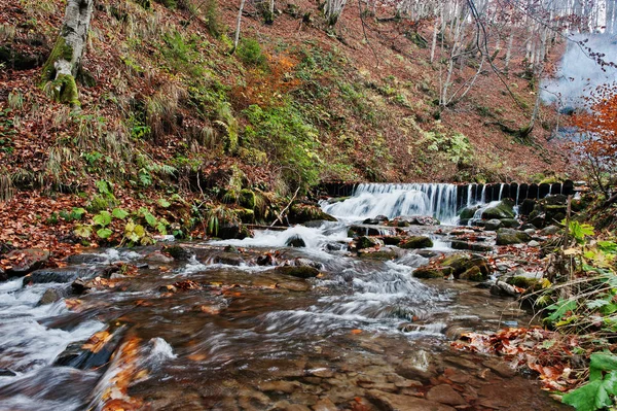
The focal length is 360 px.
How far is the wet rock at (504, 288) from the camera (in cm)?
483.6
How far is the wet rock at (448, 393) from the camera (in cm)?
225.6
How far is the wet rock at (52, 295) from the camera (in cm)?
417.6
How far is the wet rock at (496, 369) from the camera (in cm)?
264.5
